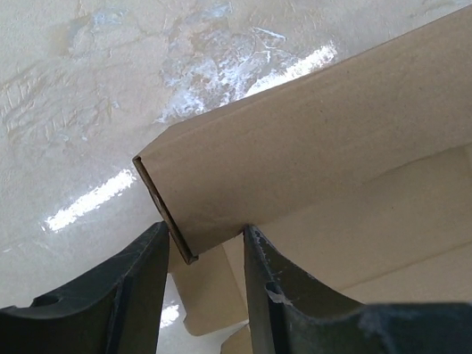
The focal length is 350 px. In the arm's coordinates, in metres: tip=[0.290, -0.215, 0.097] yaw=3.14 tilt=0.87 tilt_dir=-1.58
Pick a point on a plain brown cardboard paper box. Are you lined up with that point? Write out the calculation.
Plain brown cardboard paper box: pixel (365, 164)
Spot straight below the gripper: (206, 231)
Gap right in the picture ≈ 0.068 m
Gap up in the picture ≈ 0.029 m
Picture right, in the arm's axes = (cos(yaw), sin(yaw)) = (cos(3.14), sin(3.14)) = (-1.000, 0.002)
Picture up, in the arm's axes = (-sin(yaw), cos(yaw)) = (-0.002, -1.000)
Move = gap right × picture right + gap up × picture up = 0.068 × (-1.000, 0.002) + 0.029 × (-0.002, -1.000) = (-0.068, -0.029) m
Goal = tip + move = (0.290, -0.215) + (-0.068, -0.029) = (0.222, -0.244) m
Length of the move = √((-0.068)² + (-0.029)²) = 0.074 m
Lined up (within 0.02 m)? 0.074 ≥ 0.02, so no
